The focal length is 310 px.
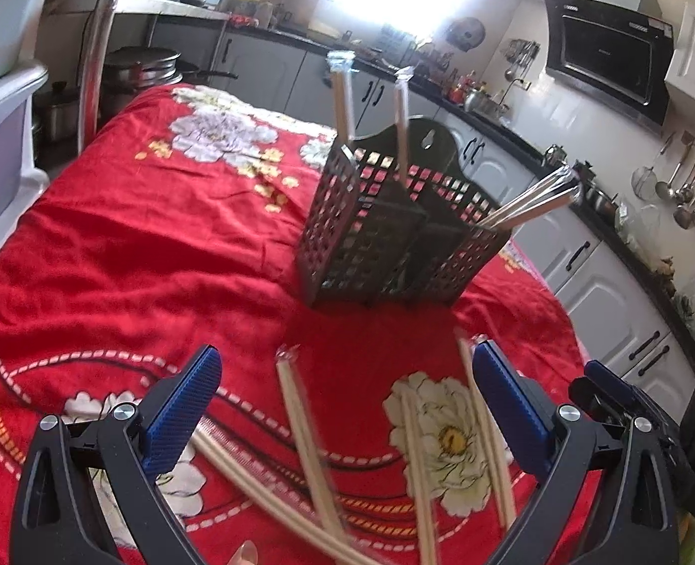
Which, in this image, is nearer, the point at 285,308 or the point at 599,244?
the point at 285,308

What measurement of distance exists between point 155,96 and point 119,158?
0.21 metres

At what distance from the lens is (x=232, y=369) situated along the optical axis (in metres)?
0.19

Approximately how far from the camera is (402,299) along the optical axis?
0.30 metres

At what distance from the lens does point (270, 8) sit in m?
1.14

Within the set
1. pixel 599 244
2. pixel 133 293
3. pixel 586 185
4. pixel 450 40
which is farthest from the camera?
pixel 450 40

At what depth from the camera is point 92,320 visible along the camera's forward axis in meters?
0.15

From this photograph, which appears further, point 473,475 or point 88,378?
point 473,475

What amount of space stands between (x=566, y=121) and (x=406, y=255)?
1.83 m

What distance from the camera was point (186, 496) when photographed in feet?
0.39

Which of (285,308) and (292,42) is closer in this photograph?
(285,308)

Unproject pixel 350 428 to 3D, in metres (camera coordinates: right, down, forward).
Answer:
(0.002, 0.097, 0.190)

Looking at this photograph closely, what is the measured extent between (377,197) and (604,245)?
0.93m

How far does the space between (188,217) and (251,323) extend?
12.8 cm

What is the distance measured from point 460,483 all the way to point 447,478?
0.01m

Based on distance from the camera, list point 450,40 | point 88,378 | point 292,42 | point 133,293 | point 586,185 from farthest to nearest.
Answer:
1. point 450,40
2. point 292,42
3. point 586,185
4. point 133,293
5. point 88,378

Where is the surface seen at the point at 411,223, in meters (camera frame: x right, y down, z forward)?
(0.048, -0.043, 0.222)

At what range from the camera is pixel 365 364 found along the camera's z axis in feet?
0.76

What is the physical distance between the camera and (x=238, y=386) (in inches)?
7.11

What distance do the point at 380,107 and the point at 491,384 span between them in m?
1.68

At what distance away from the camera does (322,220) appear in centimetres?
23.9

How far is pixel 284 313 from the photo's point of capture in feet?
0.76

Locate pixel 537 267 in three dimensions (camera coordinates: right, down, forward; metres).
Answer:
(0.699, -0.047, 0.981)
